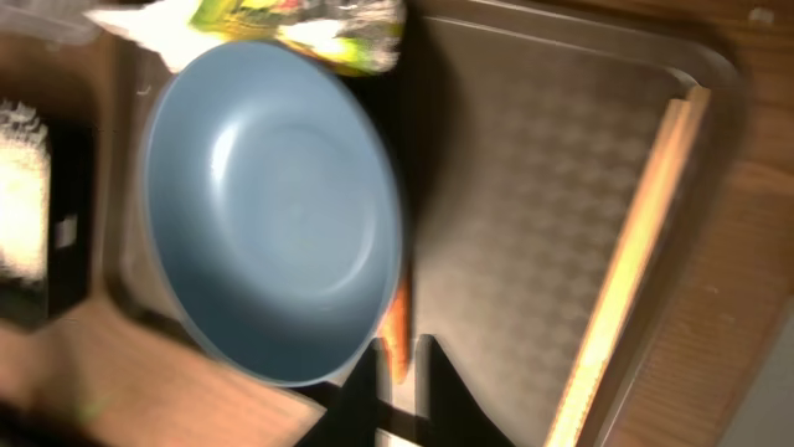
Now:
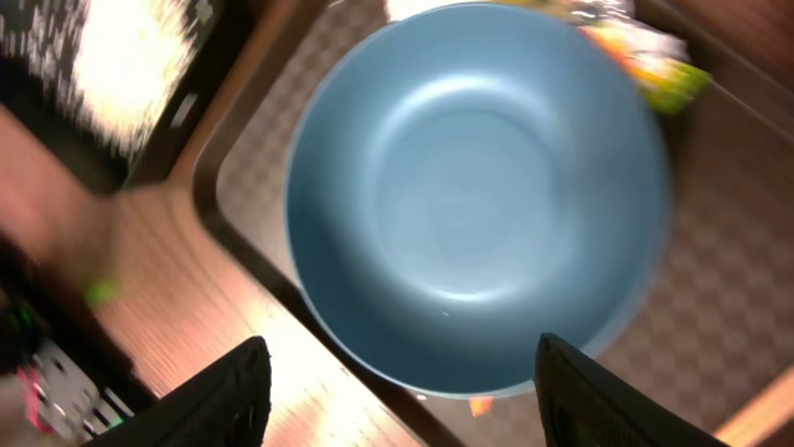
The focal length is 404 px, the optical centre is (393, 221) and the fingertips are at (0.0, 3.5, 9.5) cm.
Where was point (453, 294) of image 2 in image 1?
[328, 288]
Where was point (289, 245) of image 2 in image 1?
[186, 311]
